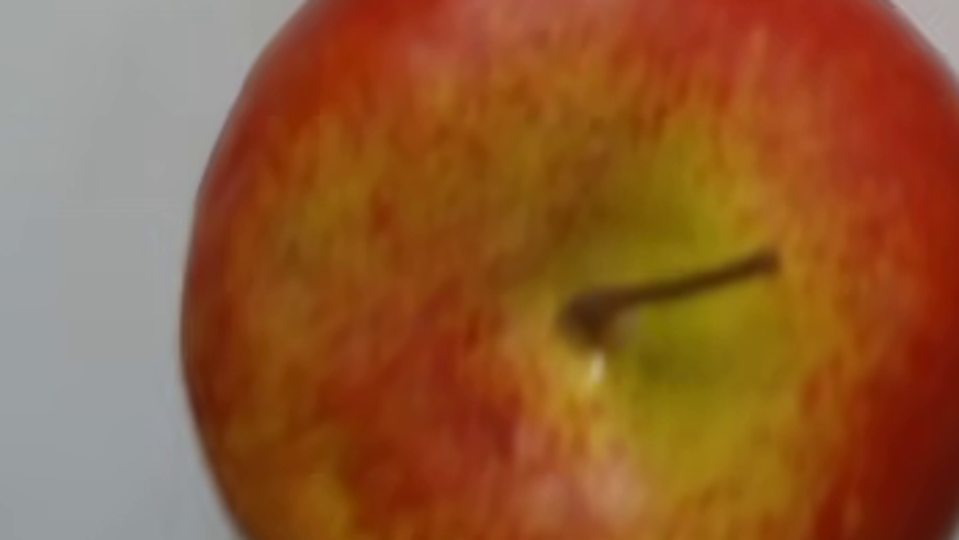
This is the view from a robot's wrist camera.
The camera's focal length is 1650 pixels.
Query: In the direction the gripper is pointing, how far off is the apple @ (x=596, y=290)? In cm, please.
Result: That'd be 2.4 cm.
